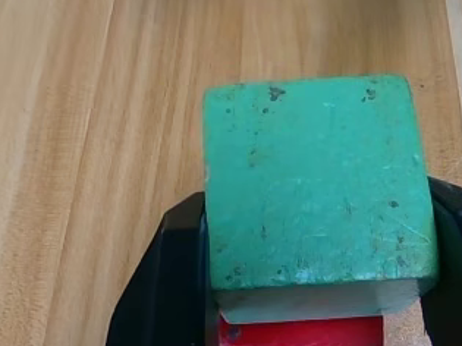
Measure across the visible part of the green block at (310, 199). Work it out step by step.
Physical span ≈ 3.9 cm
Opposite edges: (205, 206), (428, 192)
Span in pixels = √((428 − 205)² + (206 − 192)²) = 223 px
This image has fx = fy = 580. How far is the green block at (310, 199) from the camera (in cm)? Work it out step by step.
Depth = focal length × physical span / span in pixels = 580 × 3.9 / 223 = 10.1 cm
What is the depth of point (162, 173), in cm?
20.9
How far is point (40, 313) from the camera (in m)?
0.190
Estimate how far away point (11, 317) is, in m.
0.190
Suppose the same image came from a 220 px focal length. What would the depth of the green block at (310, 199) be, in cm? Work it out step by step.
Depth = focal length × physical span / span in pixels = 220 × 3.9 / 223 = 3.8 cm
